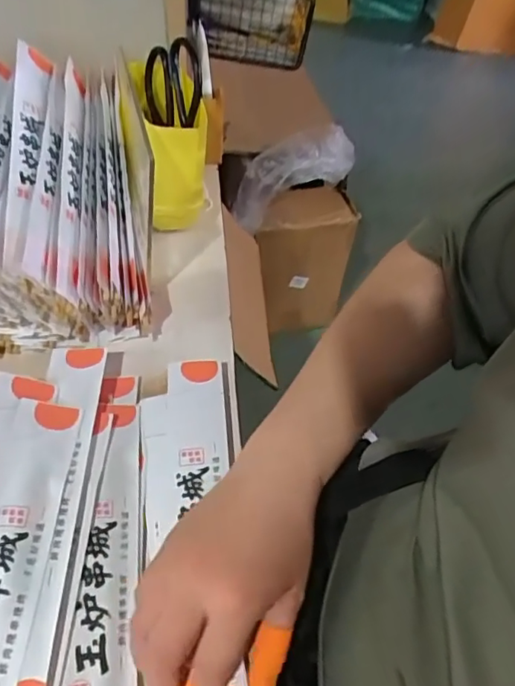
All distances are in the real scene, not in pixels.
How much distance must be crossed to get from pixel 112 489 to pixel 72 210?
0.232m

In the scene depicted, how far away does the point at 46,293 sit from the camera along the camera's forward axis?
0.420 metres

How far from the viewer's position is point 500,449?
249 mm

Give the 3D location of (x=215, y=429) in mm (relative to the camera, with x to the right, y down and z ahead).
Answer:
(-32, 66, 415)

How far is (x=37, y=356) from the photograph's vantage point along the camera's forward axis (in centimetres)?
47.1

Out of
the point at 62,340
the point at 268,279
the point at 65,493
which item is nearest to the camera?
the point at 65,493

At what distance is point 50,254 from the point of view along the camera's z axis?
0.418 m

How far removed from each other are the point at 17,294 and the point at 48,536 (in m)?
0.182

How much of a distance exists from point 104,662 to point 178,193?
386mm

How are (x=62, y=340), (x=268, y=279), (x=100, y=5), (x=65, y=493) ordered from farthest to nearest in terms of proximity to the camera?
(x=268, y=279), (x=100, y=5), (x=62, y=340), (x=65, y=493)

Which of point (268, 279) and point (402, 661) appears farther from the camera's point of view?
point (268, 279)

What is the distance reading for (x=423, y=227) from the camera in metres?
0.382

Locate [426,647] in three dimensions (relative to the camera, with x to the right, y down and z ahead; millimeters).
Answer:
(86, 156, 280)

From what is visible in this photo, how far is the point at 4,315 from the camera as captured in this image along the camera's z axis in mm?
442

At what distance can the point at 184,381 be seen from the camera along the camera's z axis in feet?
1.468

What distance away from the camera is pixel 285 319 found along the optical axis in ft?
3.943

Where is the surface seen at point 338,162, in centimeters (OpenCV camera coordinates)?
(14.2, -31.5, 95.3)

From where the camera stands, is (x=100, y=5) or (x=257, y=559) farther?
(x=100, y=5)

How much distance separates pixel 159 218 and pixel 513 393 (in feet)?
1.267

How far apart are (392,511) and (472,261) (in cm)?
17.0

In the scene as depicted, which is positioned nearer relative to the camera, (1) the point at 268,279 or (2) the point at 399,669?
(2) the point at 399,669

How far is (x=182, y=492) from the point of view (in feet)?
1.273

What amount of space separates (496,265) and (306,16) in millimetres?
468
